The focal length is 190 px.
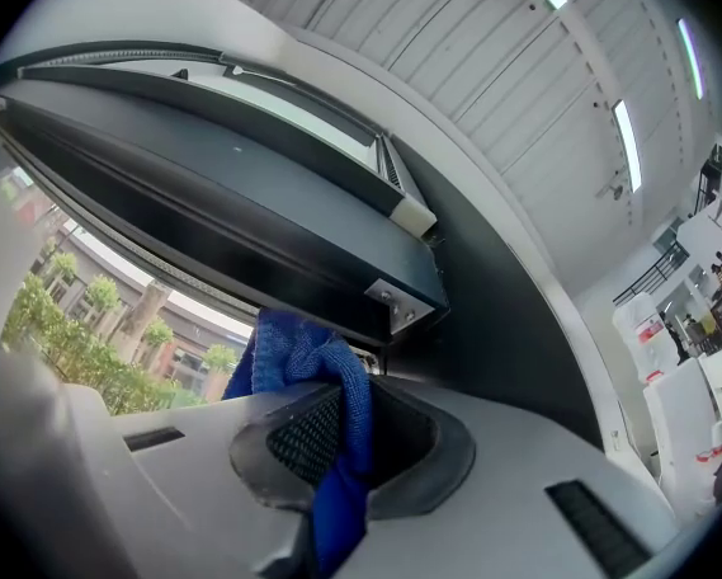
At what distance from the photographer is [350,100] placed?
3.355 ft

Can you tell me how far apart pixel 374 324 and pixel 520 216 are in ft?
7.962

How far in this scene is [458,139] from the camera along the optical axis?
1.228 meters

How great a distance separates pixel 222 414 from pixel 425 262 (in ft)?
0.443

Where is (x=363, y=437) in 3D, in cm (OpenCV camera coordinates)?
(0.2, 7.9, 8.8)

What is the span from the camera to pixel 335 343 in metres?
0.101

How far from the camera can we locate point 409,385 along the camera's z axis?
91 mm

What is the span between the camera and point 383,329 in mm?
142

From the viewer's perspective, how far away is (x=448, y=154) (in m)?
1.258

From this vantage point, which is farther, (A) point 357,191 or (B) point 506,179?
(B) point 506,179

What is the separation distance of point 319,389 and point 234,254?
9.5 cm

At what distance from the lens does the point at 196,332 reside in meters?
0.107

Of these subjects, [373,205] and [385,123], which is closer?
[373,205]

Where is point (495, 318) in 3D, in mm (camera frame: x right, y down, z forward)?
(66, 15, 83)

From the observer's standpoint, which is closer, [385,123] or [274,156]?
[274,156]

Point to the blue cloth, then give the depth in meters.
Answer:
[303, 356], 0.099 meters

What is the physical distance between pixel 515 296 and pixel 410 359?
0.234 ft

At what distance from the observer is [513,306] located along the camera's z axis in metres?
0.078
